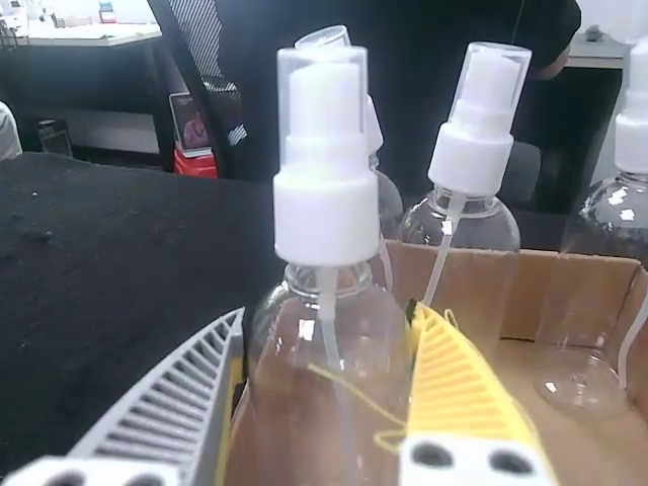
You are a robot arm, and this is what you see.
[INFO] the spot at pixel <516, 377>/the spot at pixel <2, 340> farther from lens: spot at pixel <2, 340>
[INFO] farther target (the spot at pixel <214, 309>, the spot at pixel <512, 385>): spot at pixel <214, 309>
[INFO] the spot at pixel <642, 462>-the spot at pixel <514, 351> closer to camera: spot at pixel <642, 462>
